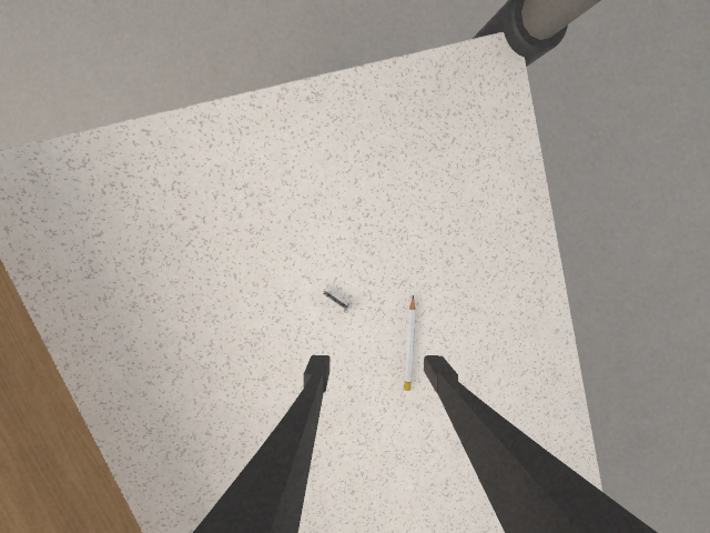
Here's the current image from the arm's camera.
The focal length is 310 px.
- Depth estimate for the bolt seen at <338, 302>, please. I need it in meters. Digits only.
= 0.421
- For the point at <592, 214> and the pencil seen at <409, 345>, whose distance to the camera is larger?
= point at <592, 214>
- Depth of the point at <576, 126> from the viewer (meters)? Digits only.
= 1.353
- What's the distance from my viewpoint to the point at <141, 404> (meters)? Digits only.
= 0.397
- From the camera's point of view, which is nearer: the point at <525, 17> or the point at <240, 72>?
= point at <525, 17>
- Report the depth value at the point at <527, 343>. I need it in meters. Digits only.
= 0.499
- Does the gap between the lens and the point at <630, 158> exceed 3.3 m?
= nope
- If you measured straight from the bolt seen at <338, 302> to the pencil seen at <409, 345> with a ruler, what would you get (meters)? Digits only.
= 0.124
